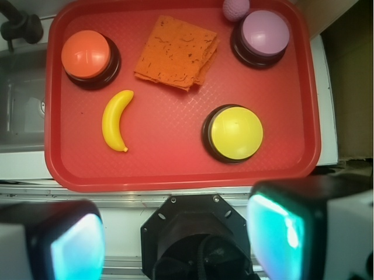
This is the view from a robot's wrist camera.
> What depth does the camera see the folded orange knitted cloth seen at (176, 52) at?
Approximately 11 inches.
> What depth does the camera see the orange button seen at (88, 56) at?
Approximately 10 inches.
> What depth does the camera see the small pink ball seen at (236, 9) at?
Approximately 10 inches.
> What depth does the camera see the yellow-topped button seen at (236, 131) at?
Approximately 10 inches.
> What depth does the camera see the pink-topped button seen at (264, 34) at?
Approximately 10 inches.
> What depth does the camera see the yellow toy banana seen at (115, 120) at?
Approximately 11 inches.
